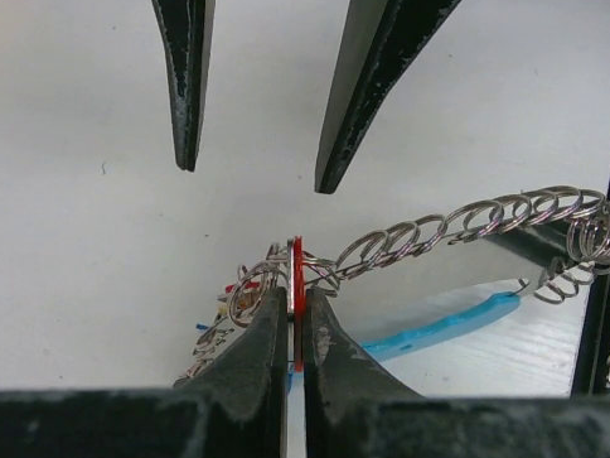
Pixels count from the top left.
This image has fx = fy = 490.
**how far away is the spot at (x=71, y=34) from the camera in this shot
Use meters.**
Approximately 0.388 m.

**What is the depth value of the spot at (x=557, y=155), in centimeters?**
28.7 cm from the camera.

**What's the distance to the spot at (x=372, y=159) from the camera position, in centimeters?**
The spot at (x=372, y=159) sits about 30.4 cm away.

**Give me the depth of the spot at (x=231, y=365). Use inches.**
Maybe 3.4 in.

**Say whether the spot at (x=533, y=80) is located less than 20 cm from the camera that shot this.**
No.

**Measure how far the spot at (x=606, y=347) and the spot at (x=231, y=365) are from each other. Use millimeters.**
It's about 230 mm.

